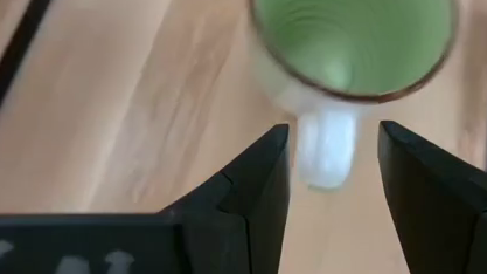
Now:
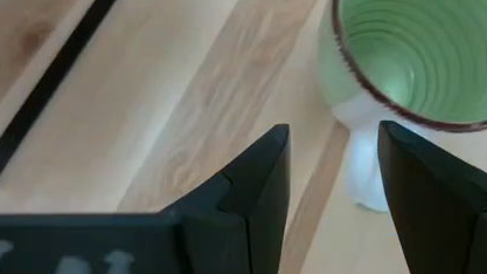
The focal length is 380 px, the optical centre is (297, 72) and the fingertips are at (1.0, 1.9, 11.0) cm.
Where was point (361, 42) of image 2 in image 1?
[294, 32]
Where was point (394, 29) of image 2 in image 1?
[321, 14]
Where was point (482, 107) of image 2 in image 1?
[409, 73]
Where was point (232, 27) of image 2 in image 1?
[165, 38]
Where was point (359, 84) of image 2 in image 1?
[287, 74]
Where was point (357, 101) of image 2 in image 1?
[291, 90]
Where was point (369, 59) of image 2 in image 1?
[303, 47]
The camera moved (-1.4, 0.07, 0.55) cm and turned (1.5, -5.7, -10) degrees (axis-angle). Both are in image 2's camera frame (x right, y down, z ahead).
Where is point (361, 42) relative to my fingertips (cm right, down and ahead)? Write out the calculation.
In image 1: (294, 32)
Lens distortion: small
With the camera's turn undone = (294, 32) rotated by (-1.5, 5.7, 10) degrees = (338, 45)
Parallax in x = 338 − 361 = -23 px
Pixels from centre = 338 − 297 = 41 px
Depth = (focal length × move right − pixels from centre × move ahead) / parallax = (380 × (-1.4) − 41 × 0.55) / (-23) = (-532 − 22.55) / (-23) = -554.55 / (-23) = 24.1 cm
Right of the camera = (x − centre x) × depth / focal length = (361 − 297) × 24.1 / 380 = 4.1 cm
Down from the camera = (y − centre y) × depth / focal length = (42 − 72) × 24.1 / 380 = -1.9 cm
Offset = (right, down, depth) − fingertips = (4.1, -1.9, 24.1) − (1.0, 1.9, 11.0) = (3.1, -3.8, 13.1) cm
Between the fingers? no
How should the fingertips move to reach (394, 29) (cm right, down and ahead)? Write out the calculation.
In image 1: (321, 14)
Lens distortion: small
With the camera's turn undone = (321, 14) rotated by (-1.5, 5.7, 10) degrees = (368, 32)
Parallax in x = 368 − 394 = -26 px
Pixels from centre = 368 − 297 = 71 px
Depth = (focal length × move right − pixels from centre × move ahead) / parallax = (380 × (-1.4) − 71 × 0.55) / (-26) = (-532 − 39.05) / (-26) = -571.05 / (-26) = 22.0 cm
Right of the camera = (x − centre x) × depth / focal length = (394 − 297) × 22.0 / 380 = 5.6 cm
Down from the camera = (y − centre y) × depth / focal length = (29 − 72) × 22.0 / 380 = -2.5 cm
Offset = (right, down, depth) − fingertips = (5.6, -2.5, 22.0) − (1.0, 1.9, 11.0) = (4.6, -4.4, 11.0) cm
Between the fingers? no
